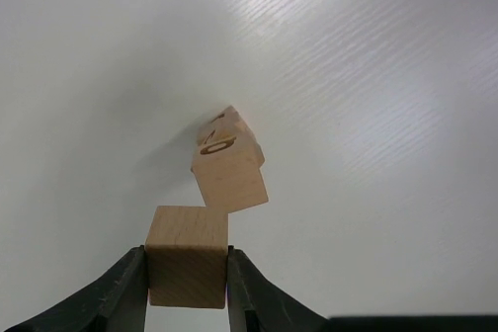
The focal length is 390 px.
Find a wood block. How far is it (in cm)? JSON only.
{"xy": [186, 244], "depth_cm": 13.5}
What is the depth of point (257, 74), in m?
0.274
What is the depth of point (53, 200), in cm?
32.2
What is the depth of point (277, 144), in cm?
29.5
